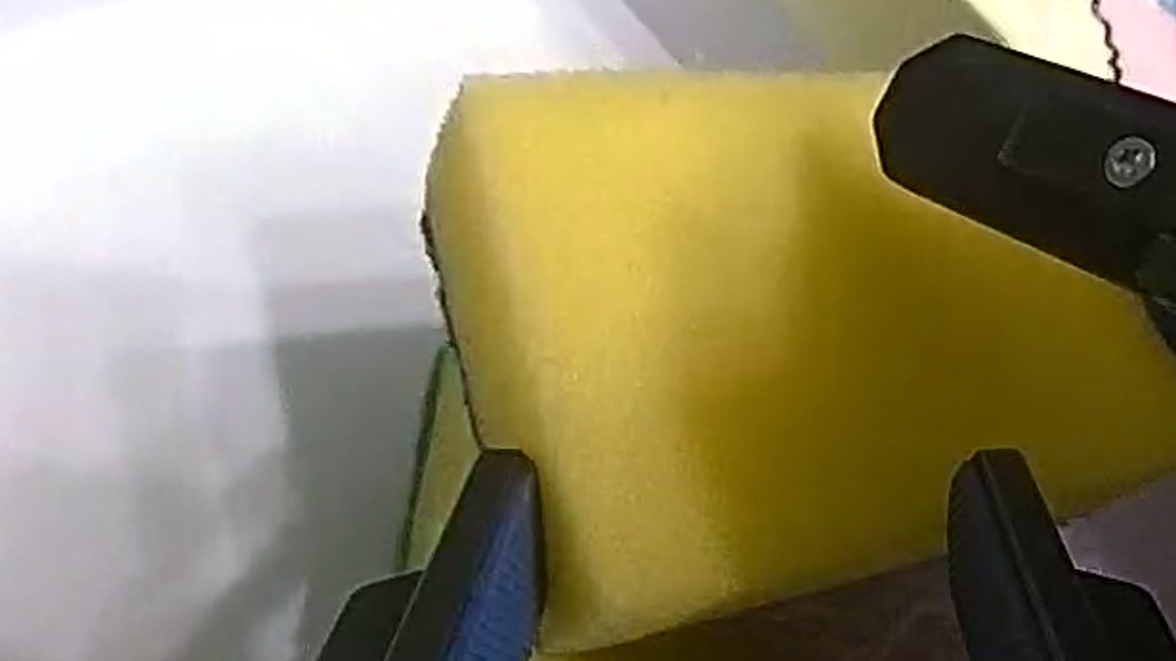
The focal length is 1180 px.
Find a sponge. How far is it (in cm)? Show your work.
Location: (739, 350)
Edge pixels: (739, 75), (879, 570)
Apparent size = √((879 − 739)² + (570 − 75)²) = 514 px
Real size ≈ 6.0 cm
Distance from the camera = focal length × real size ÷ apparent size = 1180 × 6.0 ÷ 514 = 13.8 cm
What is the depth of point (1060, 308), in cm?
14.8
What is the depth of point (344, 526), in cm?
18.7
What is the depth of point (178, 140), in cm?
22.4
